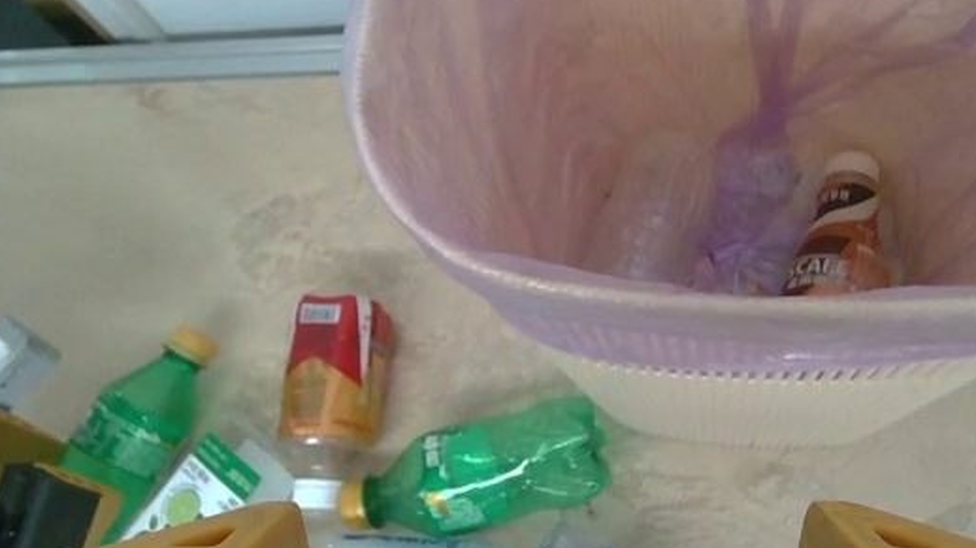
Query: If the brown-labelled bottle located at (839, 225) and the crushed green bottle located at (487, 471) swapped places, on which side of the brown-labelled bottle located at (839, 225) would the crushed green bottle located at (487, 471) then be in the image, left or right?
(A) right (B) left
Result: A
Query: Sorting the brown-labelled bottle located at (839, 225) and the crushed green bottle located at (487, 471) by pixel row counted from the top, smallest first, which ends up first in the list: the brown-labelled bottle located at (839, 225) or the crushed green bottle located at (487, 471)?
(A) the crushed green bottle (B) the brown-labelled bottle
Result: B
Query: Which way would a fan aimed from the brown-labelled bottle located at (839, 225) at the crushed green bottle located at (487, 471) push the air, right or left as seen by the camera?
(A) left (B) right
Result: A
